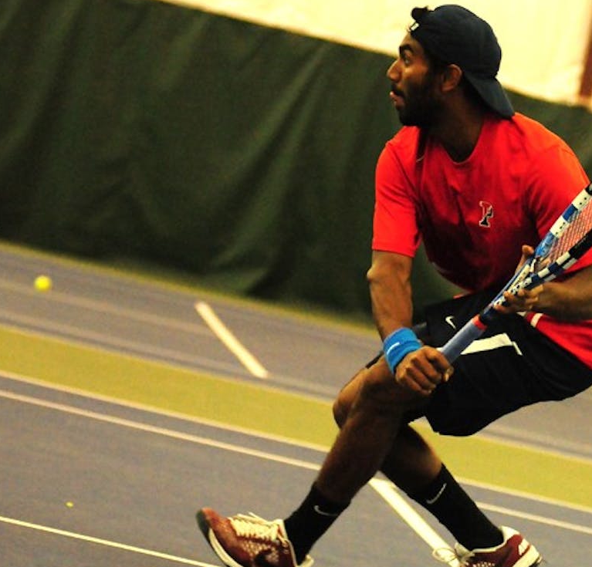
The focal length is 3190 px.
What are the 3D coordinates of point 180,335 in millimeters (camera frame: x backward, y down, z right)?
(-16113, 265, -581)

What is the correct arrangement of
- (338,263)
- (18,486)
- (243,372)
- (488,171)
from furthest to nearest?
1. (338,263)
2. (243,372)
3. (18,486)
4. (488,171)

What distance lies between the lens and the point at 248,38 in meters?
21.0

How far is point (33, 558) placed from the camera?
278 inches

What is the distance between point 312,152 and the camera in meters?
21.0

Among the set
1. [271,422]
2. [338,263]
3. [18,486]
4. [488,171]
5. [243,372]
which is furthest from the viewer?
[338,263]

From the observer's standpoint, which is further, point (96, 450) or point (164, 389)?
point (164, 389)

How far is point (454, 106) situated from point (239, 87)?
46.3 ft

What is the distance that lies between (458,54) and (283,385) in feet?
24.9

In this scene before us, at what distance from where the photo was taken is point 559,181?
22.5 ft

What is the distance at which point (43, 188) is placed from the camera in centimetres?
2114

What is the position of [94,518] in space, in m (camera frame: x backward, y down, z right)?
(-8.10, 0.60, -0.51)

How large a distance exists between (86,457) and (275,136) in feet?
37.7

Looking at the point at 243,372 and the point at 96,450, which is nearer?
the point at 96,450

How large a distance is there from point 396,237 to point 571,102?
1396cm

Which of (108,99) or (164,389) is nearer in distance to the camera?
(164,389)

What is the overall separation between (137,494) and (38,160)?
12.4 m

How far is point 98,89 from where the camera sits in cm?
2109

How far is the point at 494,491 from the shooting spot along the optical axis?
37.3ft

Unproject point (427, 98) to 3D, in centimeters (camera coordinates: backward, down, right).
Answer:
(-692, -40, 28)

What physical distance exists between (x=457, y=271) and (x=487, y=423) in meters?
0.39

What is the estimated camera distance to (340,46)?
68.6ft

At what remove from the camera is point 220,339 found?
1660 centimetres
